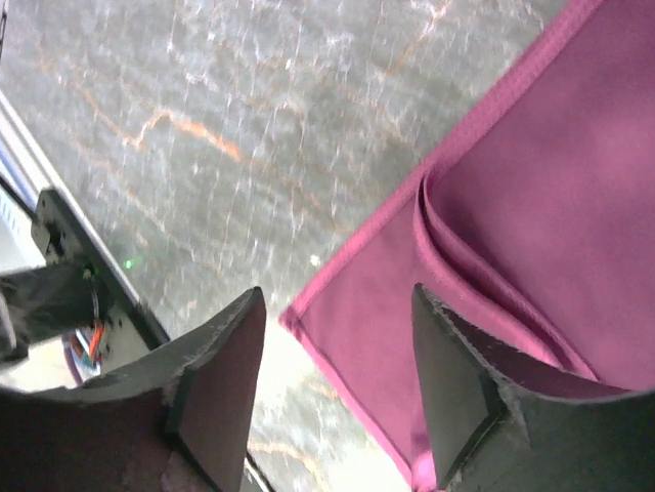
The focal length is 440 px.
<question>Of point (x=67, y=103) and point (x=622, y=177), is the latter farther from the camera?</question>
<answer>no</answer>
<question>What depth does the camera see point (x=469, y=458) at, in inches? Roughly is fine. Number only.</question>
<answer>3</answer>
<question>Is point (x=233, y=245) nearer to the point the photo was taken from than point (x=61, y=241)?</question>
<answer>yes</answer>
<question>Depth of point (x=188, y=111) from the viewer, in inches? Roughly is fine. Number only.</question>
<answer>11</answer>
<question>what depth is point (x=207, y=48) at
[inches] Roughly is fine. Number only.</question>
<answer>11</answer>
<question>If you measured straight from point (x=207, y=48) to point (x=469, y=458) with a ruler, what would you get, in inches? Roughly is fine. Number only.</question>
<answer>10</answer>
